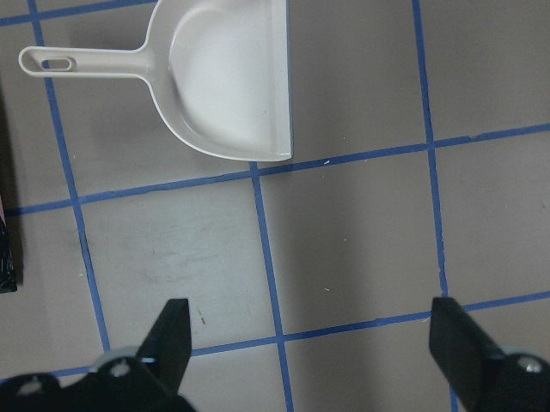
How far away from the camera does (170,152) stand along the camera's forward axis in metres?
0.527

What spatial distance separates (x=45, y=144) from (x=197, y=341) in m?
0.331

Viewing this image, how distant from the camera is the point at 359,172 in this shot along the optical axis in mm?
542

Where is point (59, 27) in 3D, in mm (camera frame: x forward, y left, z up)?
(501, 279, 223)

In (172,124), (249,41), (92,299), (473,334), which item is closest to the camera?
(473,334)

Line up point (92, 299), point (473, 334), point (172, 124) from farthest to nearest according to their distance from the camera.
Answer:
point (92, 299), point (172, 124), point (473, 334)

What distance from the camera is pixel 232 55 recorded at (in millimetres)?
512

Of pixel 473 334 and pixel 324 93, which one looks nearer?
pixel 473 334

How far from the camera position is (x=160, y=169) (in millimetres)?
529

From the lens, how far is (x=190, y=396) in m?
0.570

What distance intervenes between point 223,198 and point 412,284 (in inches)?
11.36

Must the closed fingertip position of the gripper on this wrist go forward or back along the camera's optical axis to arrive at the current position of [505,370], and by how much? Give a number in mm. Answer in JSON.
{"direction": "back", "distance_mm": 64}

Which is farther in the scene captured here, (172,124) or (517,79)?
(517,79)

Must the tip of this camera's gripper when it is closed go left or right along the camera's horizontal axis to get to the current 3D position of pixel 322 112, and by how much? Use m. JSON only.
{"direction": "right", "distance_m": 0.042}

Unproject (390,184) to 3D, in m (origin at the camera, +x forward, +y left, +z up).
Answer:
(0.545, -0.148, 0.029)

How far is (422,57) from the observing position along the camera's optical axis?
52.6 centimetres

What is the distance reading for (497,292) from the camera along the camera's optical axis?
0.572m

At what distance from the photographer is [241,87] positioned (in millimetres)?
517

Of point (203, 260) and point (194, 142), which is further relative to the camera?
point (203, 260)

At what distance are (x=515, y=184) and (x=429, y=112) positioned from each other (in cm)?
16.0

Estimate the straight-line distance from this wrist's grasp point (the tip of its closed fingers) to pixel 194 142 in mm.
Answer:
374

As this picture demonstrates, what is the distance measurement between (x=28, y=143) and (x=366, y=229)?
45.9cm

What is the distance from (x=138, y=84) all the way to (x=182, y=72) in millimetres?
59

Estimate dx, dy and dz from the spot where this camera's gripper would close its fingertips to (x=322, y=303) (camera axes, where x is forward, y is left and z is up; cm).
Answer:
(40.3, -4.6, -9.9)

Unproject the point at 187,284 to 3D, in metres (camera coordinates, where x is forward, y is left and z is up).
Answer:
(0.550, 0.129, -0.109)

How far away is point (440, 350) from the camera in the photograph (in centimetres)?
13.5

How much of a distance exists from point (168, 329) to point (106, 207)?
46.1 cm
